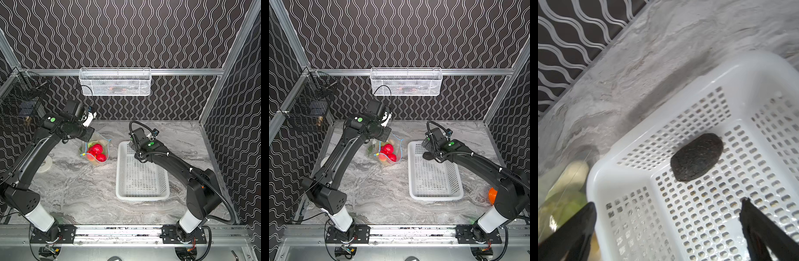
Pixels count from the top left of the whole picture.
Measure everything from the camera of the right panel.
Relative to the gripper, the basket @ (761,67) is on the right.
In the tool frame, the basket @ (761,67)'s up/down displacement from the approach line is 7.2 centimetres up.
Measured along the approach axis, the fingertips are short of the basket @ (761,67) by 8.1 centimetres.
